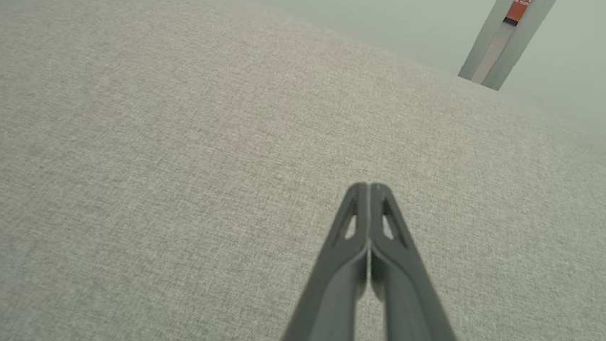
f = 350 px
Which is nearer to us in this shot, point (561,65) or point (156,291)? -> point (156,291)
What distance is there between point (35,92) and point (495,164)? -> 0.34 m
From where this photo was taken, how far away is point (35,92)? -> 0.24 m
Find which of point (103,242) and point (90,97) lies farther from the camera. -> point (90,97)
what depth is point (495,164) at -> 0.28 m
what is distance of point (29,144) to the camera -> 0.21 m
